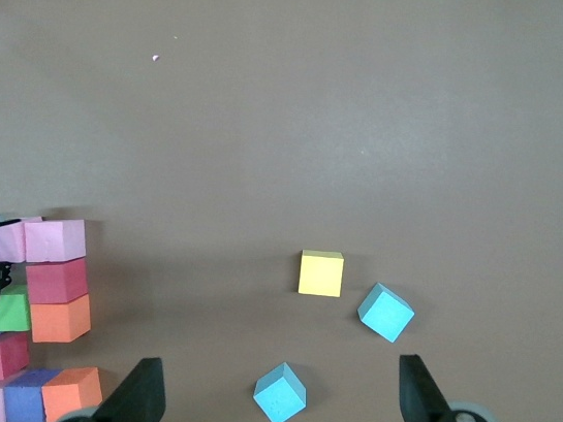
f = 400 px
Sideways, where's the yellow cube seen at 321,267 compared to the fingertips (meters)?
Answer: 0.034 meters to the right, roughly.
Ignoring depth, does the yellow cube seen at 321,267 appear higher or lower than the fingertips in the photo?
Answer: In the photo, the yellow cube seen at 321,267 appears higher than the fingertips.
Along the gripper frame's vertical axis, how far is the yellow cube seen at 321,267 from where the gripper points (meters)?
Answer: Move 0.070 meters down.
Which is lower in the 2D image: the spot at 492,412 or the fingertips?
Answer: In the 2D image, the spot at 492,412 appears lower than the fingertips.
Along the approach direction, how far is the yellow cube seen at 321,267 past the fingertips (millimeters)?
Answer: Approximately 433 millimeters.
